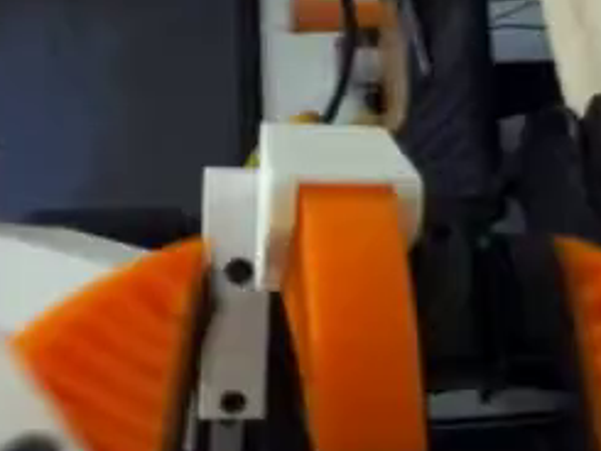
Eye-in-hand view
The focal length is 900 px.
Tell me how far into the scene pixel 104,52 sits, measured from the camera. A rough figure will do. 2.5 m
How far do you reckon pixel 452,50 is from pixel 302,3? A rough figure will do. 1.3 m
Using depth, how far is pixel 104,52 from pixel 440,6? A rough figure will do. 1.8 m
